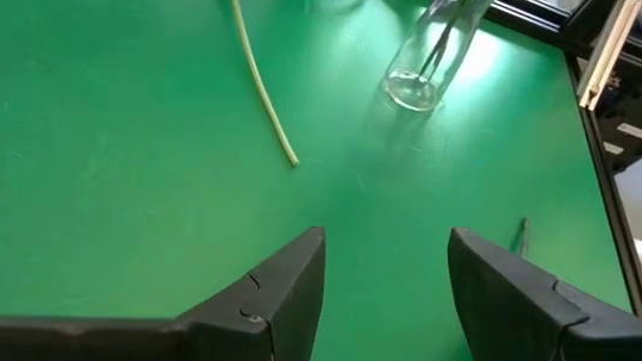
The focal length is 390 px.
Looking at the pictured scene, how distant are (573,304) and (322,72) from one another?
0.312 m

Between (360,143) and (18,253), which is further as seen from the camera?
(360,143)

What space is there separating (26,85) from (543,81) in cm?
49.0

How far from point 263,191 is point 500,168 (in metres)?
0.214

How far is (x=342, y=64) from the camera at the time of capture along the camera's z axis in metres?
0.360

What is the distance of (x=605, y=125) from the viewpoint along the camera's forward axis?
0.541 m

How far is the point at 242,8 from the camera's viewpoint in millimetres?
366

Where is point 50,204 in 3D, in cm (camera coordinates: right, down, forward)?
(-15.4, 1.4, 22.7)

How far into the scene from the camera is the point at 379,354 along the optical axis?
226 millimetres

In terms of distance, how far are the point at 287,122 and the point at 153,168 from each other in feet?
0.341

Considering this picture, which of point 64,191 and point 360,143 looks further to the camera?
point 360,143

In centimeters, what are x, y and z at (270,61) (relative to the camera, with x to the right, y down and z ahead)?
(-4.3, -10.4, 33.8)

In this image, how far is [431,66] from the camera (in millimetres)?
325

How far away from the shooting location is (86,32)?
30.2 centimetres

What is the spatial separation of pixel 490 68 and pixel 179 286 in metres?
0.385

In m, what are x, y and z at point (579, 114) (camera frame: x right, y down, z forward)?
(0.292, -0.074, 0.417)

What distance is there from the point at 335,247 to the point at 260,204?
58 mm

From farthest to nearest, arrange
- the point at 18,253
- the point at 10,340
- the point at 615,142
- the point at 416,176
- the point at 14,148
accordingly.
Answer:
1. the point at 615,142
2. the point at 416,176
3. the point at 14,148
4. the point at 18,253
5. the point at 10,340

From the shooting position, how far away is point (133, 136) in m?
0.264

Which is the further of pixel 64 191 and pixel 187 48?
pixel 187 48

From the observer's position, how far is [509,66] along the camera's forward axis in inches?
17.13

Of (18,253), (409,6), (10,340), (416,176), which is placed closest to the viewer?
(10,340)

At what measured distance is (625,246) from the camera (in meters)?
0.325
